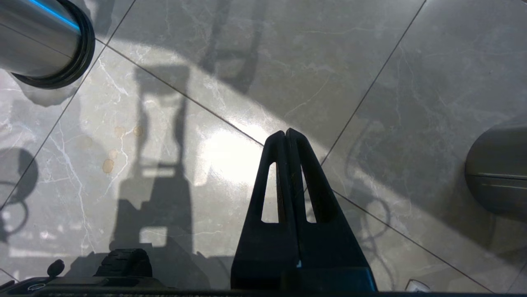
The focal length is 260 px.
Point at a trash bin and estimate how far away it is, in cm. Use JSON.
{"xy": [496, 158], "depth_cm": 52.4}
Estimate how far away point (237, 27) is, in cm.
62.7
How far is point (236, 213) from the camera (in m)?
0.616
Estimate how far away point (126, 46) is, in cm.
63.8
